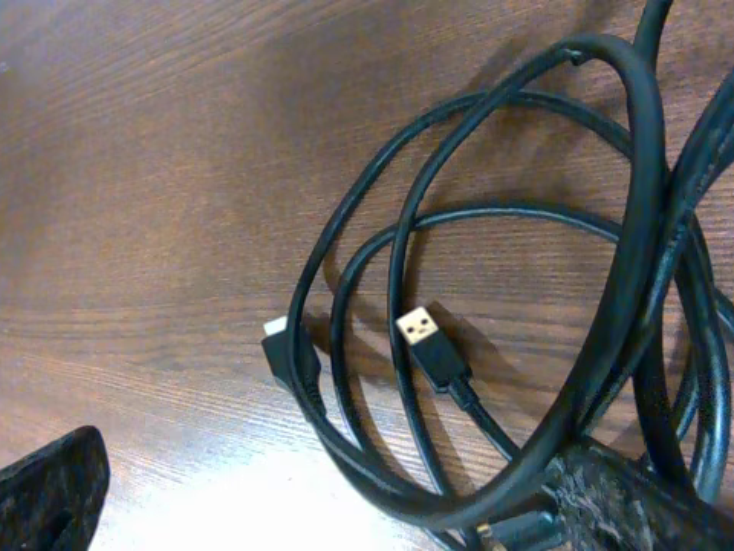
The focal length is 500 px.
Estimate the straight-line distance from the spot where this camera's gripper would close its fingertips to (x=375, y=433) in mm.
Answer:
112

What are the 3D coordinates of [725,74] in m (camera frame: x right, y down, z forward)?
(0.101, -0.057, 0.145)

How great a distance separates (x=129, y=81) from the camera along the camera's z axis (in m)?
0.32

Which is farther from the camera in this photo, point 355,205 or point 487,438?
point 355,205

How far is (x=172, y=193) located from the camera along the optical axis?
28.8 centimetres

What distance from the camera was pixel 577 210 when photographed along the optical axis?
0.532 feet

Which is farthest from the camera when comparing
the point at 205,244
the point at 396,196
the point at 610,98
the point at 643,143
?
the point at 205,244

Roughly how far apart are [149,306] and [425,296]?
187 millimetres

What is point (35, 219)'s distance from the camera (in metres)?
0.39

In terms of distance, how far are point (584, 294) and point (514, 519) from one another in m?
0.07

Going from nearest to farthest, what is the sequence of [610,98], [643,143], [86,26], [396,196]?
1. [643,143]
2. [610,98]
3. [396,196]
4. [86,26]

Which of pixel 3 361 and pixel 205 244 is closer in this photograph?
pixel 205 244

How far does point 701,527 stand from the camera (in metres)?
0.06

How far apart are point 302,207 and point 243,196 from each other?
0.04 metres

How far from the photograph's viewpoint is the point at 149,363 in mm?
292

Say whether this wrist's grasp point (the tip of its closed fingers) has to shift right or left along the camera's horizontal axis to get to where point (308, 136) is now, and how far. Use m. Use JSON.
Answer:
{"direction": "left", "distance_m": 0.022}

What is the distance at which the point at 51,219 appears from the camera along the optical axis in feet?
1.24

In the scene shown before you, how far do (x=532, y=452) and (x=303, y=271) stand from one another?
142mm

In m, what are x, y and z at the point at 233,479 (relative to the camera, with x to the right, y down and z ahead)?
(-0.068, 0.103, 0.247)

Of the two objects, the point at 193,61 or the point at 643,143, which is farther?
the point at 193,61

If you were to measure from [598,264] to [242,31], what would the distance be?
0.21 metres

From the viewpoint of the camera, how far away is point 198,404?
10.44 inches

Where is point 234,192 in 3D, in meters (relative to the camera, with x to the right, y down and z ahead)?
(-0.070, -0.044, 0.257)

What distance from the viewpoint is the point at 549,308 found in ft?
0.55

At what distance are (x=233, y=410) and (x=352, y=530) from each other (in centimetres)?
8.4

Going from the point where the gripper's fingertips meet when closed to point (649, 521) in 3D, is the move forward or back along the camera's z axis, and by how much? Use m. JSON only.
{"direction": "back", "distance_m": 0.025}

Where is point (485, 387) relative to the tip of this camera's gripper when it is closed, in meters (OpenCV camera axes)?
(0.048, 0.005, 0.084)
